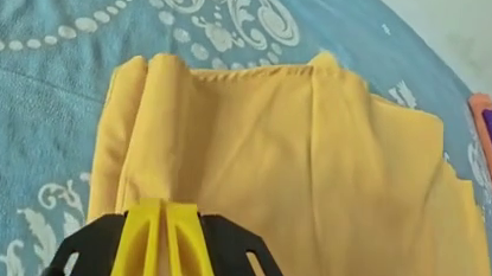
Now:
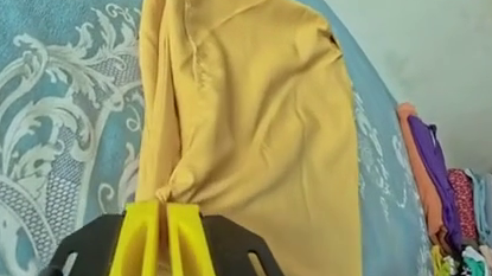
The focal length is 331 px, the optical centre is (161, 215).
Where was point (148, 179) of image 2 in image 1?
out of view
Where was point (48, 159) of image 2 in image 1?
out of view
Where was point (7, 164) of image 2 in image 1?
out of view
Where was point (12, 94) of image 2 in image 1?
out of view
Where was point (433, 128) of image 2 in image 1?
out of view
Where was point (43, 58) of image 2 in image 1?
out of view
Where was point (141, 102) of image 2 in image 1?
out of view
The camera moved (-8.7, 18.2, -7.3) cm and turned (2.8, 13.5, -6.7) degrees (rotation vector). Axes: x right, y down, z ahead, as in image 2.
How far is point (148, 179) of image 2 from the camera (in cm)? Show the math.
Match in image 1: out of view, so can't triangulate
Estimated depth ≈ 23.8 cm
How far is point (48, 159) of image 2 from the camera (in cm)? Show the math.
Match in image 1: out of view, so can't triangulate
Estimated depth ≈ 20.4 cm
